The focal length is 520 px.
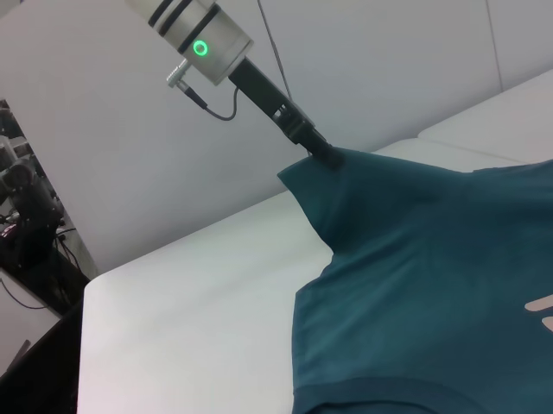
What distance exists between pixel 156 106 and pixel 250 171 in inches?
7.68

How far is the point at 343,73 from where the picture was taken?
3.055 feet

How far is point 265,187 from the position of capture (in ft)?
3.10

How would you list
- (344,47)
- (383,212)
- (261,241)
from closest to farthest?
(383,212), (261,241), (344,47)

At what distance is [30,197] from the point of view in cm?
160.8

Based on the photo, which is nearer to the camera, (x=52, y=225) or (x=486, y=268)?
(x=486, y=268)

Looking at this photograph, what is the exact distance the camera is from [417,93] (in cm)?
99.2

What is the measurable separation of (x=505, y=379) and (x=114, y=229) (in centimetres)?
67.5

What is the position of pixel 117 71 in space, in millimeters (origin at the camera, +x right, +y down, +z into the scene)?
(-247, -210, 797)

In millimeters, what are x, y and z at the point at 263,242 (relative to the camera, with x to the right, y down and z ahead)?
(-25, 48, 753)

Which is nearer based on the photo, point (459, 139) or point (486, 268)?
point (486, 268)

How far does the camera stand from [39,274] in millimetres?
1727

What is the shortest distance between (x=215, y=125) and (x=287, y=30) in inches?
7.81

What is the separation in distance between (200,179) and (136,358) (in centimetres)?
38.5

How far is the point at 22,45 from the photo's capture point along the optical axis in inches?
29.39

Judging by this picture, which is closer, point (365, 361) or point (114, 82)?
point (365, 361)

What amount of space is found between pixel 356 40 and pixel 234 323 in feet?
1.88

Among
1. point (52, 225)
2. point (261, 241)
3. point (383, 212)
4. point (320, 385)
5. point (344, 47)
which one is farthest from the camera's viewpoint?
point (52, 225)

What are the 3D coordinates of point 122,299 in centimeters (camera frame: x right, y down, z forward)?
(-22.3, 12.6, 73.7)

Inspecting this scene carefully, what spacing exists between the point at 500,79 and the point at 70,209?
32.96 inches

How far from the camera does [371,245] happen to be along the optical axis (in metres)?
0.61

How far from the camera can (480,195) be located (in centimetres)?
58.2

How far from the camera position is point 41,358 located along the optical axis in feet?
2.69
